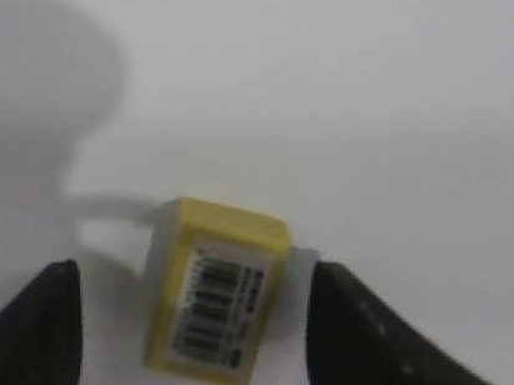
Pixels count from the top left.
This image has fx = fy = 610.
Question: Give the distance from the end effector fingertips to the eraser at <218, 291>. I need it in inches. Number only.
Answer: 0.4

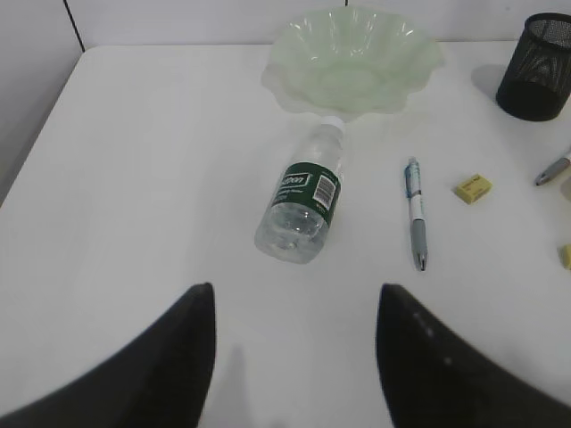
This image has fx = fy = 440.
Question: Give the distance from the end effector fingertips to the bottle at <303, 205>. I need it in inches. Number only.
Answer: 10.2

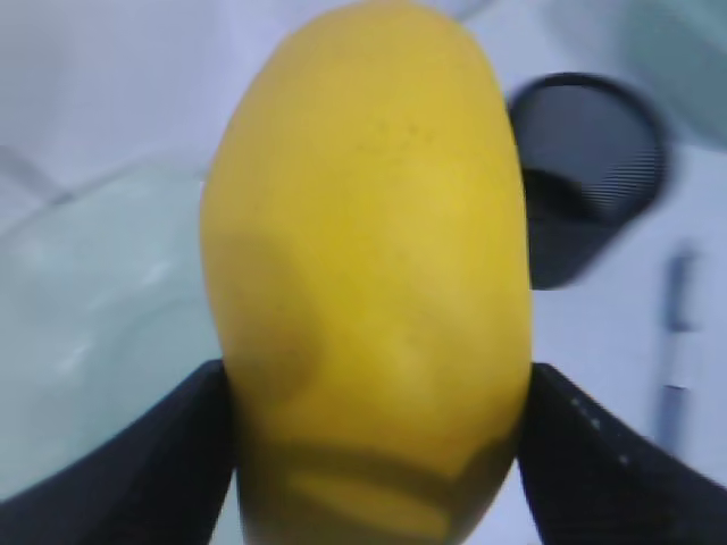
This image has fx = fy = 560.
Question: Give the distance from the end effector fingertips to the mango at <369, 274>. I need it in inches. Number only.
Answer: 1.9

